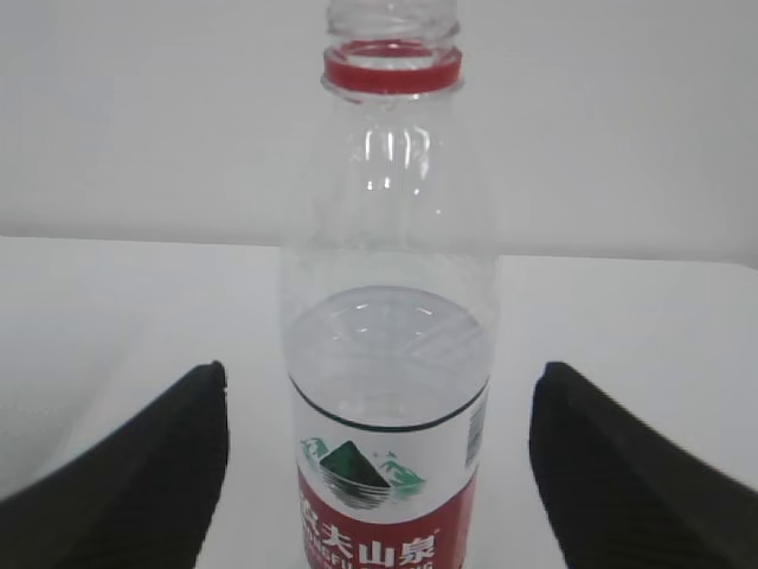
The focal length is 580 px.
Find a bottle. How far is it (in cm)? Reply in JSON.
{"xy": [400, 319], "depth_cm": 14.5}
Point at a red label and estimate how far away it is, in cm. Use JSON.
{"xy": [340, 542], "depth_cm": 18.3}
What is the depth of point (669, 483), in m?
0.075
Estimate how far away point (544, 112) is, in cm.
39.7
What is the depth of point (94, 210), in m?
0.462
